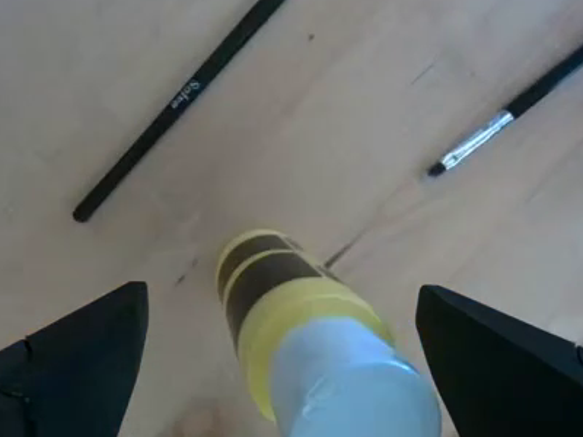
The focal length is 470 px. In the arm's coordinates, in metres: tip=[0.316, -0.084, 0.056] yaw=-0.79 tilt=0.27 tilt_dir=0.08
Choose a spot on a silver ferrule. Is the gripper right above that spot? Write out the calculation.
Silver ferrule: at (487, 131)
Spot straight below the gripper: (281, 303)
Error right in the image ~ 0.093 m
Error up in the image ~ 0.043 m
Image right, in the arm's axes = (cos(yaw), sin(yaw)) = (cos(-0.79), sin(-0.79)) = (0.704, -0.710)
Image up, in the arm's axes = (-sin(yaw), cos(yaw)) = (0.710, 0.704)
Move = error right * image right + error up * image up = 0.093 * (0.704, -0.710) + 0.043 * (0.710, 0.704) = (0.096, -0.036) m
Target = tip + move = (0.316, -0.084) + (0.096, -0.036) = (0.412, -0.120) m
Distance to move = sqrt(0.096**2 + (-0.036)**2) = 0.103 m
Lined up (within 0.02 m)? 0.103 >= 0.02, so no
